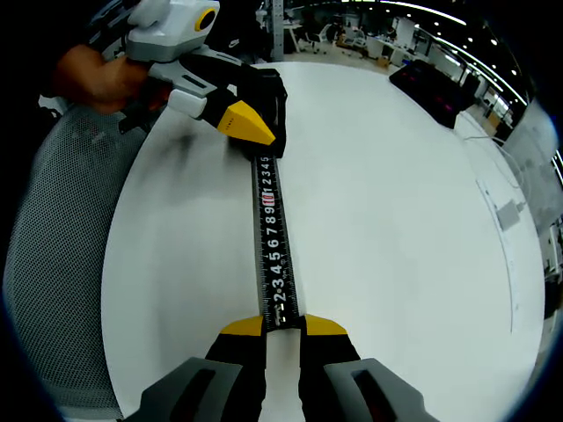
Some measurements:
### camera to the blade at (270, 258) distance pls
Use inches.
4.6 in

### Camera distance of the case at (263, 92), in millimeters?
149 mm

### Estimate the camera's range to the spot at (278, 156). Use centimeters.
18.8 cm

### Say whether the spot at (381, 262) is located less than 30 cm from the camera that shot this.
yes

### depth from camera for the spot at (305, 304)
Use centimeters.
13.0 cm

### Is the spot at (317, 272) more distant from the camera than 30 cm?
no

